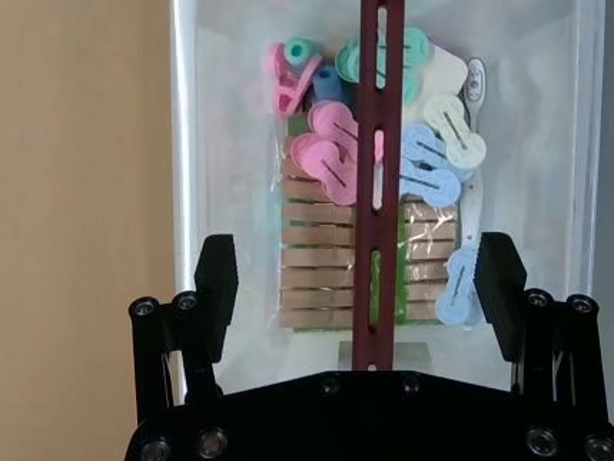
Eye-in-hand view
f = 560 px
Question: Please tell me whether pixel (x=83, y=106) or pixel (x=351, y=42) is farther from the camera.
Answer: pixel (x=83, y=106)

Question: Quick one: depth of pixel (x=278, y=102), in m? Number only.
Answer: 0.405

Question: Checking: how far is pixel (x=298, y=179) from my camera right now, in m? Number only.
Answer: 0.413

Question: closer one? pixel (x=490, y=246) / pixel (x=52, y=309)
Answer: pixel (x=490, y=246)

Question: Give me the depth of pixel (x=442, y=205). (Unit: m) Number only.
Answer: 0.366

